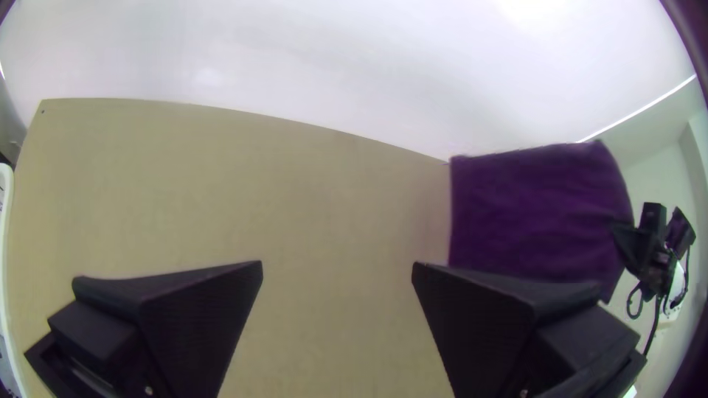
[request] I'd like the distance from the camera to the spot at (198, 128).
[reply] About 31.7 centimeters.
[request] Camera-to-spot at (159, 154) range?
[reply] Approximately 28.0 centimeters.
[request] What is the distance between the spot at (414, 368) and the spot at (159, 154), measured point to point?
[reply] I get 52.9 centimeters.
[request] distance camera the spot at (417, 233)
[reply] Estimated at 45.5 centimeters.
[request] Need depth of the spot at (313, 95) from the camera.
[reply] Around 49.1 centimeters.
[request] Give me the range from the camera to the spot at (414, 368).
[reply] It's 36.8 centimeters away.
[request] What's the depth to the spot at (137, 242)?
[reply] 23.9 centimeters.
[request] How far back from the lens is the spot at (268, 108)?
[reply] Maybe 50.9 centimeters.
